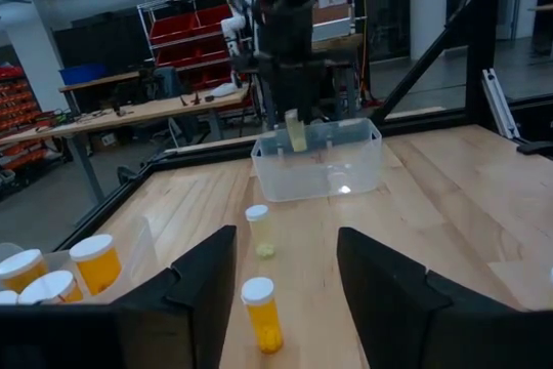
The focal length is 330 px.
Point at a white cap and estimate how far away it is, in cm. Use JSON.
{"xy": [257, 290], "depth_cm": 26.3}
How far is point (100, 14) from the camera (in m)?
4.26
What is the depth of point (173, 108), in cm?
230.7
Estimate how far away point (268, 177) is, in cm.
50.9
